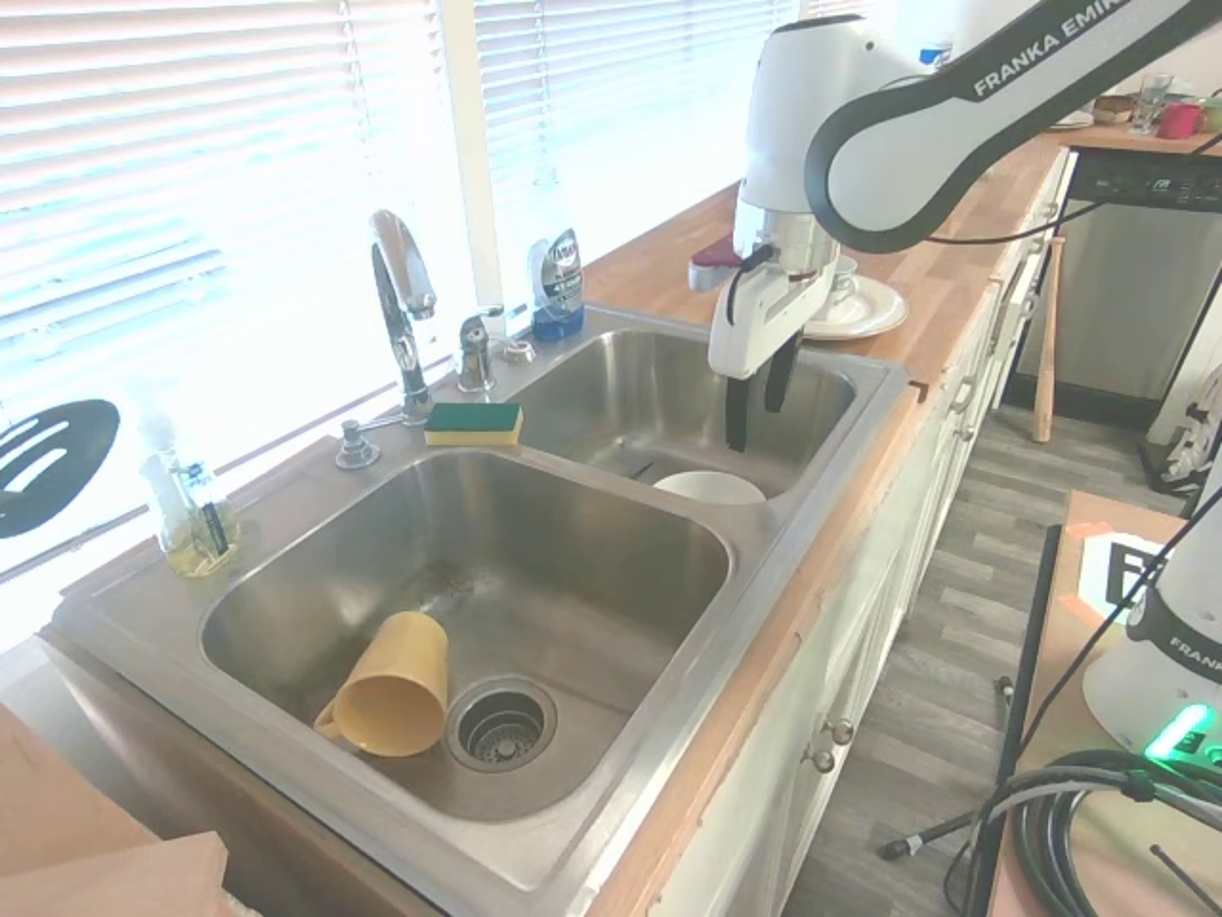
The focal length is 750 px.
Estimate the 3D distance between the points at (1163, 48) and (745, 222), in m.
0.284
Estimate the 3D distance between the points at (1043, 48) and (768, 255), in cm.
23.2
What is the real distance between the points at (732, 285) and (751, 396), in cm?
12.5
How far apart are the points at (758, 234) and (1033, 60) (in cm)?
22.6
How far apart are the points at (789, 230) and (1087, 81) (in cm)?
22.0
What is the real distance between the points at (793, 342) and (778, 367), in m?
0.032
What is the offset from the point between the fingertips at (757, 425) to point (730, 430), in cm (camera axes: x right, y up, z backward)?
-3.3, -0.7, 4.1
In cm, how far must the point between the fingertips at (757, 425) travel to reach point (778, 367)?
6.1
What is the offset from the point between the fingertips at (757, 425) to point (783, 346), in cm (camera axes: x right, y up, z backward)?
2.4, 7.6, 1.2
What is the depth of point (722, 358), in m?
0.614
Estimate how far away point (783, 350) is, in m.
0.737
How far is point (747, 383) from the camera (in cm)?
65.9
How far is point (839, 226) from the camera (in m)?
0.502
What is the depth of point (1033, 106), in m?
0.428
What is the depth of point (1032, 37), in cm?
41.5
